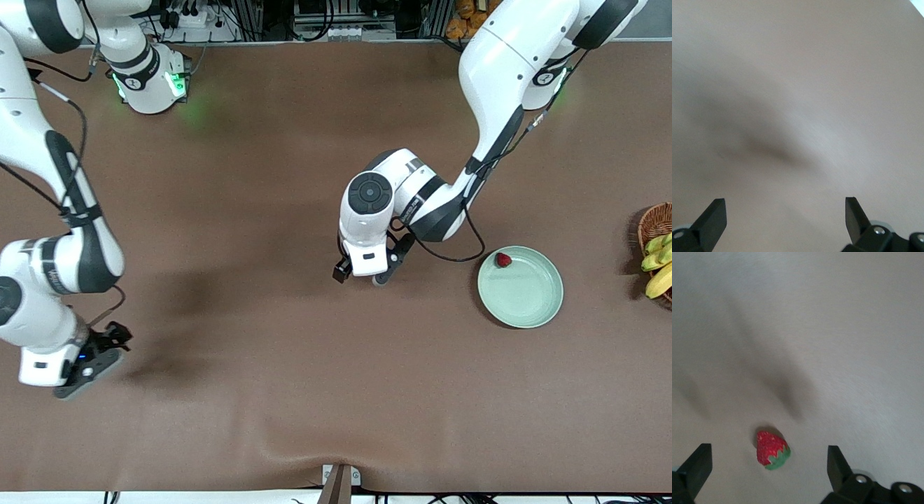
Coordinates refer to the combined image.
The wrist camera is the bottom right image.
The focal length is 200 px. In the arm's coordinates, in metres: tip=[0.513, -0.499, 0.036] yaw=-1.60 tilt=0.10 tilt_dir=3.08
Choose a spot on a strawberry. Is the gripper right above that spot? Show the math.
Strawberry: pixel (772, 450)
Where the gripper would land: (771, 441)
Gap right in the image ≈ 0.000 m
Gap up in the image ≈ -0.007 m
Image right, in the arm's axes = (cos(yaw), sin(yaw)) = (cos(-1.60), sin(-1.60)) = (-0.029, -1.000)
Image up, in the arm's axes = (-sin(yaw), cos(yaw)) = (1.000, -0.029)
Move = gap right · image right + gap up · image up = 0.000 · (-0.029, -1.000) + (-0.007) · (1.000, -0.029) = (-0.007, 0.000) m
Goal = tip + move = (0.513, -0.499) + (-0.007, 0.000) = (0.506, -0.499) m
Distance to move = √((-0.007)² + 0.000²) = 0.007 m
Lined up (within 0.02 m)? 0.007 < 0.02, so yes
